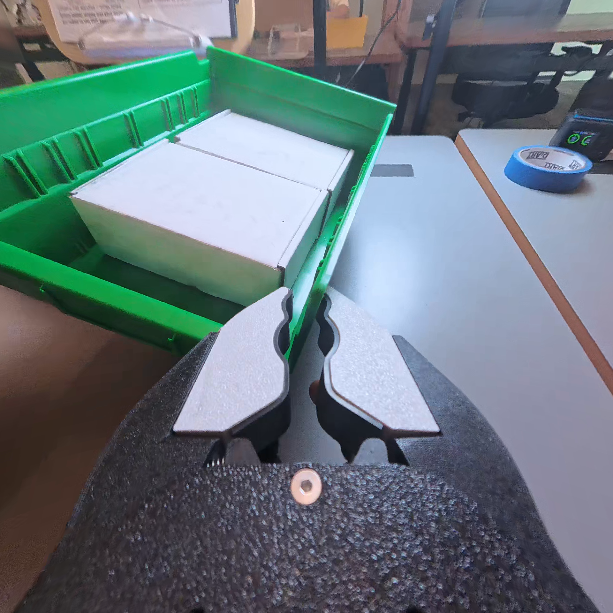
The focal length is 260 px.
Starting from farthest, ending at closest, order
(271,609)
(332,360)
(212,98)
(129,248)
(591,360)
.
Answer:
(212,98) > (591,360) > (129,248) > (332,360) > (271,609)

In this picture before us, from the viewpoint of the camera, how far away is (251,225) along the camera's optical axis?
178 millimetres

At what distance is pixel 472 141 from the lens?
47.3 centimetres

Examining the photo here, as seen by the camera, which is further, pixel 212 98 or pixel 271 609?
pixel 212 98

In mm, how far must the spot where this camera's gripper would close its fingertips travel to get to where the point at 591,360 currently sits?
249

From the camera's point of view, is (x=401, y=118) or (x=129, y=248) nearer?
(x=129, y=248)

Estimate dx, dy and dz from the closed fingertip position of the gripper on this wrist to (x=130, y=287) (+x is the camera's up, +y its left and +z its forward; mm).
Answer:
(6, 134, 52)

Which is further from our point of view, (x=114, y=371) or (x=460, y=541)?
(x=114, y=371)

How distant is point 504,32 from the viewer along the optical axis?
3.864 feet

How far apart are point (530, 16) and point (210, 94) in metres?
2.299

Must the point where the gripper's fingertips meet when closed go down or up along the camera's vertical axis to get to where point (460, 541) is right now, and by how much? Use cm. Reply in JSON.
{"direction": "down", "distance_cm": 4.7}

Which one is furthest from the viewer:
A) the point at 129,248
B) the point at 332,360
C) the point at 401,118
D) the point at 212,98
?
the point at 401,118

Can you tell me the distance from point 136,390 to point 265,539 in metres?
0.216

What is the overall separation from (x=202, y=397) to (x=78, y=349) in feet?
0.821

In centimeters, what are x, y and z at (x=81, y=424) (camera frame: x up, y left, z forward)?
(-9.0, 17.1, 19.6)

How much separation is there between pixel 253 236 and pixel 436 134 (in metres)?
2.862

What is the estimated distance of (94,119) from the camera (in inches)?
7.37

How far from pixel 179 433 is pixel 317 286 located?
2.94 inches

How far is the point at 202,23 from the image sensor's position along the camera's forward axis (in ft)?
1.186

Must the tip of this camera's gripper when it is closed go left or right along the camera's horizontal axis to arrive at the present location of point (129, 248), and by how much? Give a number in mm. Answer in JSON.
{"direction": "left", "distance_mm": 129}

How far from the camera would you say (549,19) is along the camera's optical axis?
136.0 cm

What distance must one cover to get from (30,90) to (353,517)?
0.856ft

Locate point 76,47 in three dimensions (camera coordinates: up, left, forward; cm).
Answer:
(40.8, 36.1, 40.4)

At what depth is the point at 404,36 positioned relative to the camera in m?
1.243

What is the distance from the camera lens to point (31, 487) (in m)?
0.172

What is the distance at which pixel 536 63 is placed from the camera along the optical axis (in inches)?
48.42

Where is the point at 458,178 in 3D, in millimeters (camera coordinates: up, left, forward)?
(203, -242, 408)
